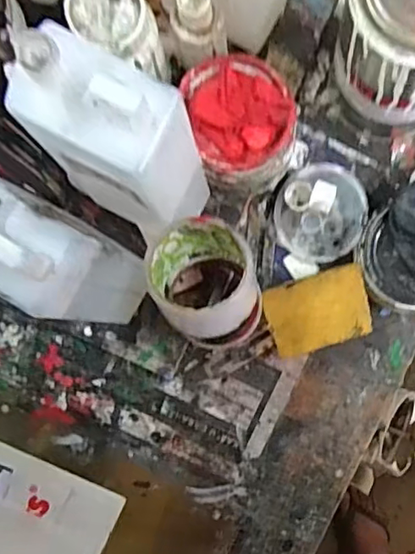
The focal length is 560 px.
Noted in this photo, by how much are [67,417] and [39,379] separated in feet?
0.15

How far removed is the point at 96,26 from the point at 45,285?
0.773 feet

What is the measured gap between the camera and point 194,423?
21.63 inches

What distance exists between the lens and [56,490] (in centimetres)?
55.5

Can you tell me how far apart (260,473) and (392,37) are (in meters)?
0.39

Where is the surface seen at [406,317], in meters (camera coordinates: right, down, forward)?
(0.196, 0.040, 0.541)

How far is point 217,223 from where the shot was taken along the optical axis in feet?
1.60

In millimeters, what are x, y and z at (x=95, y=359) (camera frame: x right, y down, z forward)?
(-107, 84, 566)

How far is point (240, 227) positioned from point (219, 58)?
5.60 inches

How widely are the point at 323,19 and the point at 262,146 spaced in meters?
0.16

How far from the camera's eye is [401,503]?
1.25 meters

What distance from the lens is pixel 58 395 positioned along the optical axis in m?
0.57

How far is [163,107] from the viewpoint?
385 mm

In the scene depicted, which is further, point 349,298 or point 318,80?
point 318,80

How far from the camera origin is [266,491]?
1.746ft

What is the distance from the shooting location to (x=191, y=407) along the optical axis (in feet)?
1.81

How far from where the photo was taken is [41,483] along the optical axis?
21.98 inches

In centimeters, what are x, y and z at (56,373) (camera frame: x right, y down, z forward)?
(-14.5, 9.8, 57.1)

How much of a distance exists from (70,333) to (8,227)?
201 millimetres
